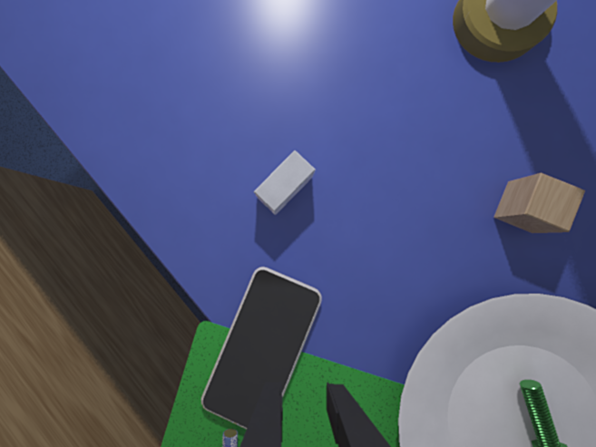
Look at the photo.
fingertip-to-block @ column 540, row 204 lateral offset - Right: 220mm
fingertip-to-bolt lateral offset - Right: 227mm
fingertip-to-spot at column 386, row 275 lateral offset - Right: 103mm
